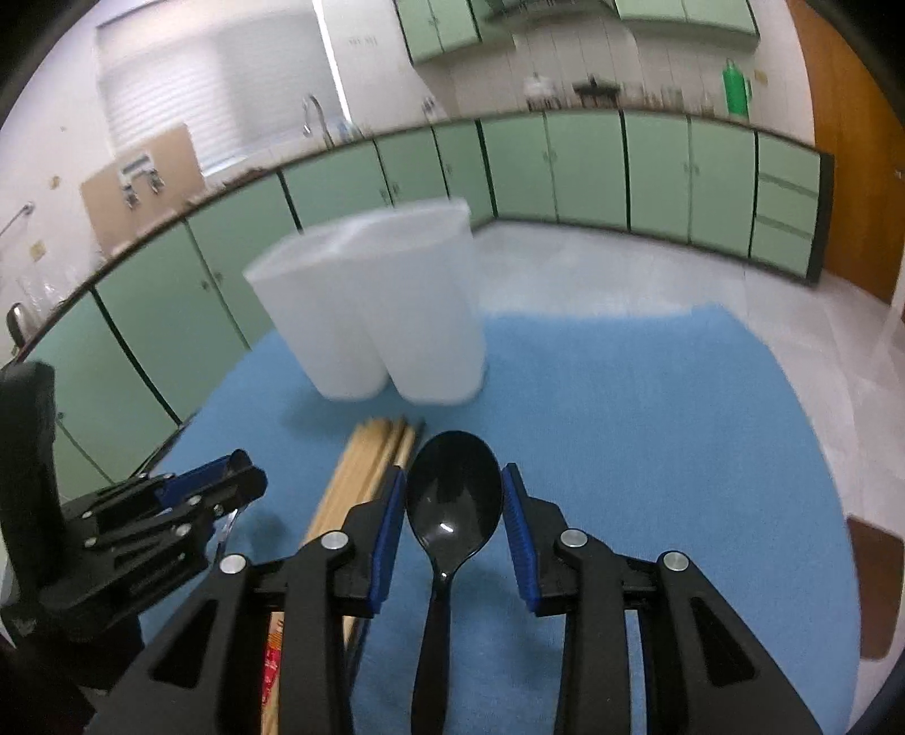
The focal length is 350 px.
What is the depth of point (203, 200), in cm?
91.3
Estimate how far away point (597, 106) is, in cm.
130.1
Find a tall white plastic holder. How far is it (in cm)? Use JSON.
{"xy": [410, 259], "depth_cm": 16.3}
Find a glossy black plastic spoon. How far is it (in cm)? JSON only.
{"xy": [453, 493], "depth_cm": 10.9}
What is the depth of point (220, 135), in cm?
116.3
